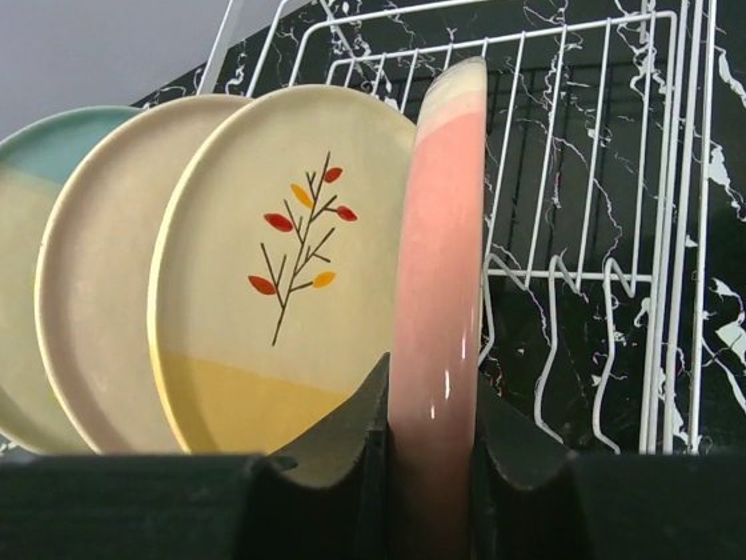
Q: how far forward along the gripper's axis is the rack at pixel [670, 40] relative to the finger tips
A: 0.292 m
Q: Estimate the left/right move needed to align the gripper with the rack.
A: right by 0.171 m
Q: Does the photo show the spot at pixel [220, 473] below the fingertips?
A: yes
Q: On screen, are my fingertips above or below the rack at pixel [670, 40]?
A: below
